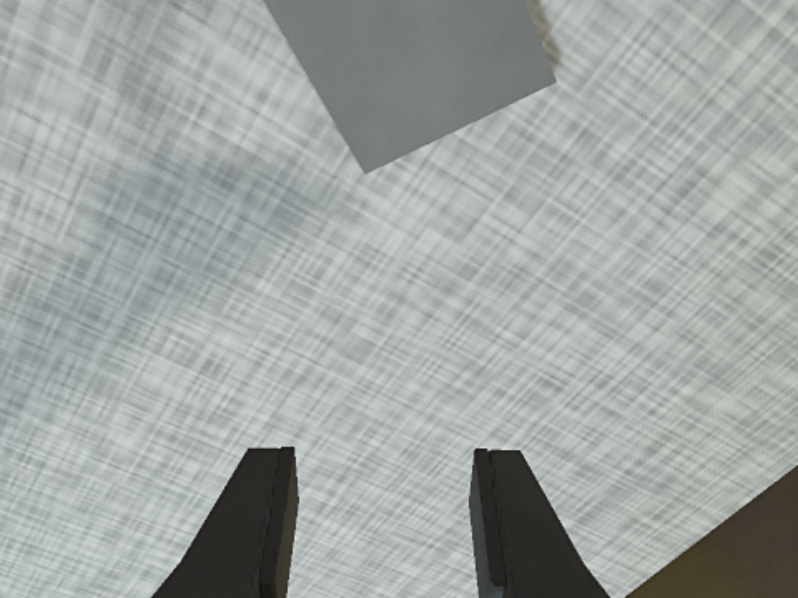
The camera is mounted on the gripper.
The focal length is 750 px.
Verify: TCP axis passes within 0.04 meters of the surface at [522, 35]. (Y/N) N
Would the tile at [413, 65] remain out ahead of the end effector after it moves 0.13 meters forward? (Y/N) Y
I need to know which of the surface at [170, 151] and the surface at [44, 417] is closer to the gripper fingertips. Closest is the surface at [170, 151].
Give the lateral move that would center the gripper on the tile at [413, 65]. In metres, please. Should be 0.010 meters right.
